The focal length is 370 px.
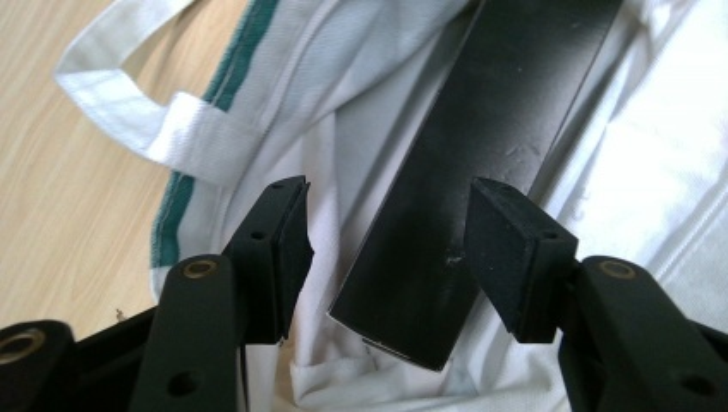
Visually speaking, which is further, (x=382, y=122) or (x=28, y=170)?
(x=28, y=170)

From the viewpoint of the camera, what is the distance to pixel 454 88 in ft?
0.47

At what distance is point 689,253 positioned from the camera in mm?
151

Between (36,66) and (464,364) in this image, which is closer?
(464,364)

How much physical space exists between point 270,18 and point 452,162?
8.1cm

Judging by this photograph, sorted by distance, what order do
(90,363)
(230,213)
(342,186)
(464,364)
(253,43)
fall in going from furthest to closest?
(342,186) → (464,364) → (230,213) → (253,43) → (90,363)

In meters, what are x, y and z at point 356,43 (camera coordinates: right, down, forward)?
(-0.003, -0.072, 0.166)

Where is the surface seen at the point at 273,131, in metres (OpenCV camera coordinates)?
(-0.038, -0.032, 0.157)

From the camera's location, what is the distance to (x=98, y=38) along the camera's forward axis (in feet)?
0.65

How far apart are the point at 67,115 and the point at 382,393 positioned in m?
0.27

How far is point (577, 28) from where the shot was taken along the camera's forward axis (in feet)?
0.46

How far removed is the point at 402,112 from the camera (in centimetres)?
20.5

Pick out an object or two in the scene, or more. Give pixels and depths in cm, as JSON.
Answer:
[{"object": "handle strap", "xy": [129, 121], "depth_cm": 13.5}]

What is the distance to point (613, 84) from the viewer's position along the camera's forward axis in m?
0.18

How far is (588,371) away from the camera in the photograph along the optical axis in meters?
0.07

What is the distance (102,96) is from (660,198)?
0.782ft

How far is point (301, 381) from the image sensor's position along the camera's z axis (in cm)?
15.7

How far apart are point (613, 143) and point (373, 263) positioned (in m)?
0.12
